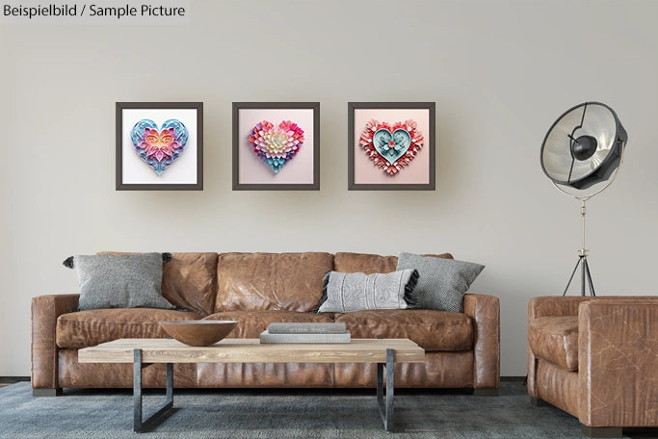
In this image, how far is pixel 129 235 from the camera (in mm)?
4960

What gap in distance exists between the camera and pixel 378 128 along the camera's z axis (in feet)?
16.1

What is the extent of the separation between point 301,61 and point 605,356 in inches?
119

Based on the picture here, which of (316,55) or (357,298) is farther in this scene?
(316,55)

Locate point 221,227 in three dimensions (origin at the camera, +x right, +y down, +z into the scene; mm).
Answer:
(-749, 57, 4982)

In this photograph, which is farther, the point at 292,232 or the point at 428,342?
the point at 292,232

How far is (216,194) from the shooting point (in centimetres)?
499

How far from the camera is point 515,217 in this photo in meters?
4.98

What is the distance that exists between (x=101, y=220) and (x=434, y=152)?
2340 millimetres

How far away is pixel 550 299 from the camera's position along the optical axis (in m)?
3.72

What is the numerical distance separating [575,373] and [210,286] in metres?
2.35

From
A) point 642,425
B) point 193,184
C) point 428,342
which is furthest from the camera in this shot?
point 193,184

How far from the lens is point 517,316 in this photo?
16.2 ft

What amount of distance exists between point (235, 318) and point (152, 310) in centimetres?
48

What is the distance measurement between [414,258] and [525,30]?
1.89 meters

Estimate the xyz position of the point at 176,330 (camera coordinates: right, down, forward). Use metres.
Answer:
(-0.62, 0.45, 2.93)

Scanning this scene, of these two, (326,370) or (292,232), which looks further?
(292,232)

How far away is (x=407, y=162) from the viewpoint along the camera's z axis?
4886mm

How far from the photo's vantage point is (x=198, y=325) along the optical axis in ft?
9.49

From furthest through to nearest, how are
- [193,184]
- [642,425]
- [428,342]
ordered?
[193,184] > [428,342] > [642,425]

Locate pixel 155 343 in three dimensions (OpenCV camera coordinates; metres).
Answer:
(-0.75, 0.53, 3.10)

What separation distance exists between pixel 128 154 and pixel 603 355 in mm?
3337

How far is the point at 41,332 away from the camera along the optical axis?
12.9 ft
